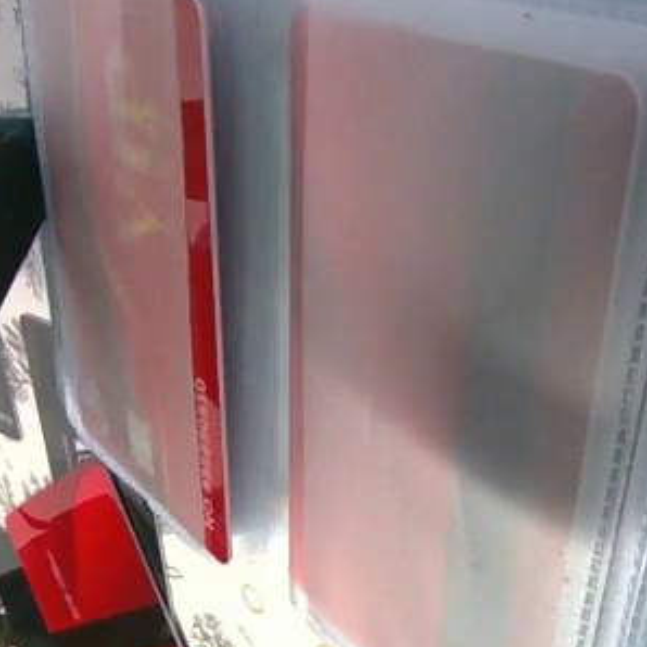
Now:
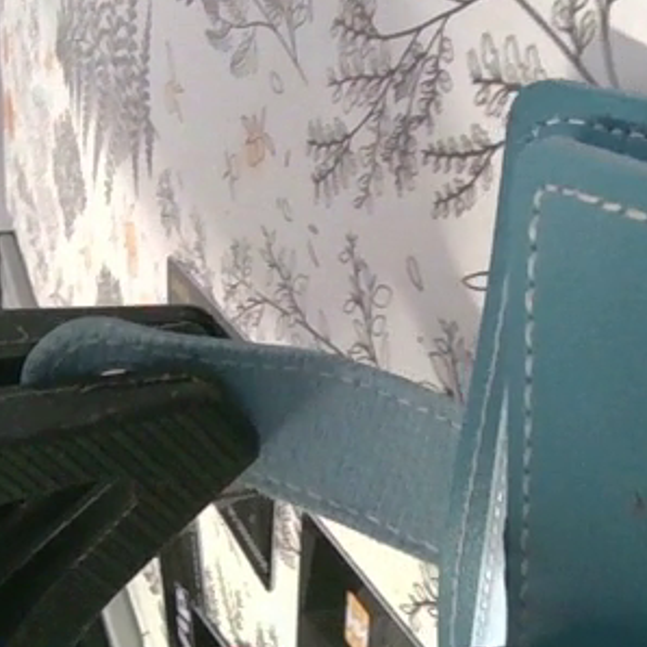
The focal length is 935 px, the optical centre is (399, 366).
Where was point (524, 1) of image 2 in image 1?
out of view
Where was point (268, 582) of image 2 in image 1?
[18, 434]
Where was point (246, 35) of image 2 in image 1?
out of view
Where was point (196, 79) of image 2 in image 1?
out of view
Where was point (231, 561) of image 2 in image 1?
out of view
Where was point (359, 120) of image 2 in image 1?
out of view
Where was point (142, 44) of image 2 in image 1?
out of view
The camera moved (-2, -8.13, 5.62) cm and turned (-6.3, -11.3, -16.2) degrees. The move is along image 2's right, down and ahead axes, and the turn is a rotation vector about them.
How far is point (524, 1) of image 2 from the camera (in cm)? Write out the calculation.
Same point in image 1: out of view, so can't triangulate
Estimated depth: about 10.7 cm
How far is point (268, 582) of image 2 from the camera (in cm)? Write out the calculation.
Same point in image 1: (18, 434)
Lens distortion: small
With the camera's turn undone = (18, 434) rotated by (6.3, 11.3, 16.2) degrees = (227, 253)
Shift in y = 253 - 582 = -329 px
Pixels from centre = 253 - 366 = -113 px
Depth = (focal length * move down - pixels from centre * move ahead) / shift = (935 * (-8.13) - (-113) * 5.62) / (-329) = (-7601.55 - (-635.06)) / (-329) = -6966.49 / (-329) = 21.2 cm
